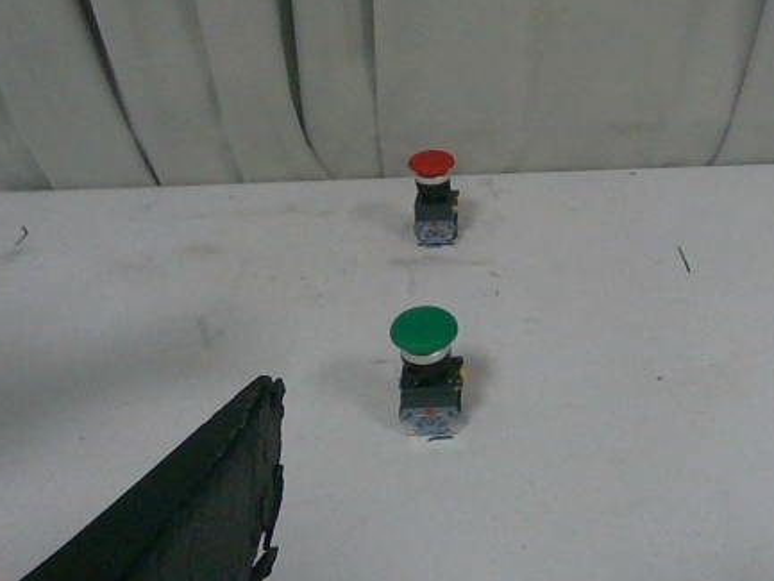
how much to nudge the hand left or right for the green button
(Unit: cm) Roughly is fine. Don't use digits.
four centimetres to the left
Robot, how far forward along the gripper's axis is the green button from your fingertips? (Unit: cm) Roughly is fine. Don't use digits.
twenty-four centimetres
